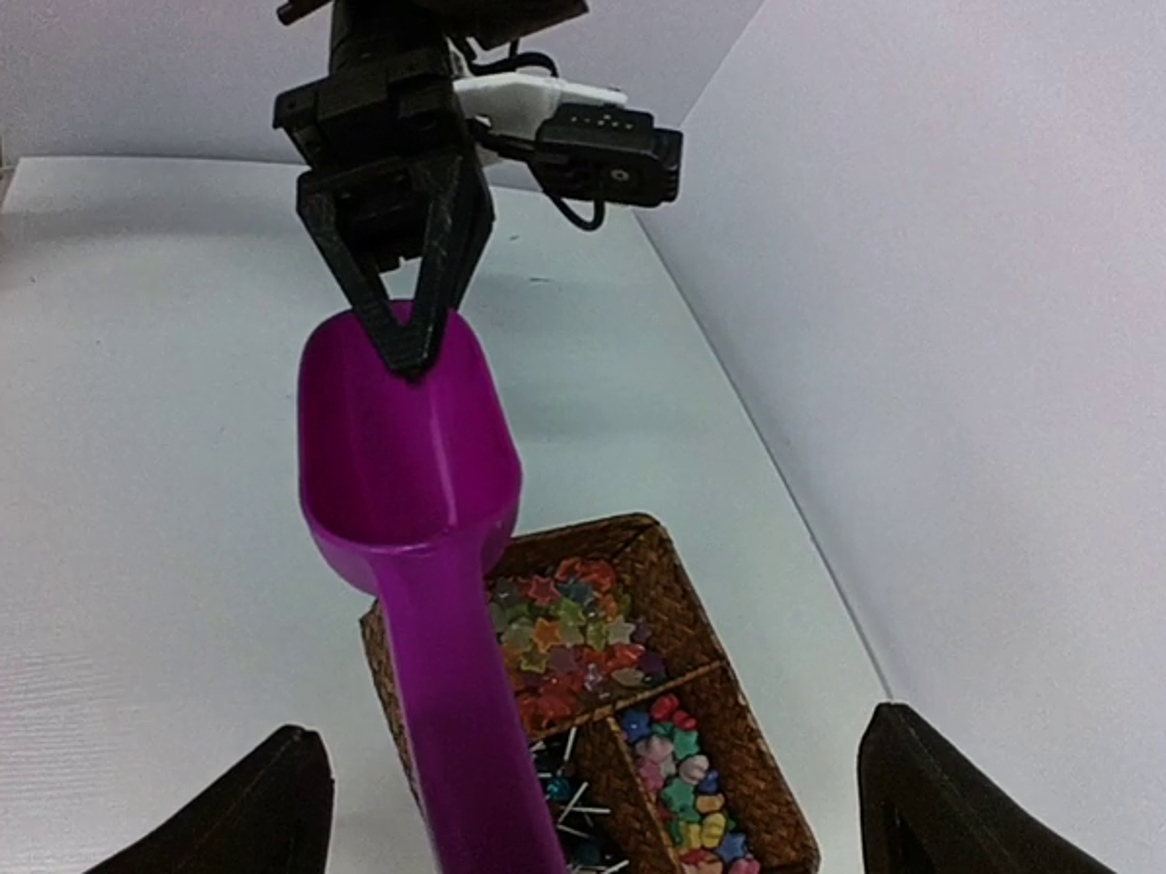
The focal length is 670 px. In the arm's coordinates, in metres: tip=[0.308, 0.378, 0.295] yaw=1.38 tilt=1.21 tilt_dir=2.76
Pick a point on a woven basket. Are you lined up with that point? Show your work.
Woven basket: pixel (633, 542)
Going straight down, the gripper lands at: (519, 790)
Gap right in the picture ~ 0.165 m
Gap up in the picture ~ 0.213 m
Picture right, in the arm's axes = (cos(yaw), sin(yaw)) = (cos(1.38), sin(1.38)) = (0.190, 0.982)
Picture up, in the arm's axes = (-sin(yaw), cos(yaw)) = (-0.982, 0.190)
Move = gap right * picture right + gap up * picture up = 0.165 * (0.190, 0.982) + 0.213 * (-0.982, 0.190) = (-0.178, 0.203) m
Goal = tip + move = (0.308, 0.378) + (-0.178, 0.203) = (0.130, 0.581) m
Length of the move = sqrt((-0.178)**2 + 0.203**2) = 0.270 m
Lined up (within 0.02 m)? 0.270 >= 0.02, so no
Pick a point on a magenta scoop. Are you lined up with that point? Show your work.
Magenta scoop: pixel (409, 466)
Going straight down, the gripper lands at: (519, 790)
Gap right in the picture ~ -0.019 m
Gap up in the picture ~ 0.110 m
Picture right, in the arm's axes = (cos(yaw), sin(yaw)) = (cos(1.38), sin(1.38)) = (0.190, 0.982)
Picture up, in the arm's axes = (-sin(yaw), cos(yaw)) = (-0.982, 0.190)
Move = gap right * picture right + gap up * picture up = -0.019 * (0.190, 0.982) + 0.110 * (-0.982, 0.190) = (-0.112, 0.002) m
Goal = tip + move = (0.308, 0.378) + (-0.112, 0.002) = (0.196, 0.380) m
Length of the move = sqrt((-0.112)**2 + 0.002**2) = 0.112 m
Lined up (within 0.02 m)? 0.112 >= 0.02, so no
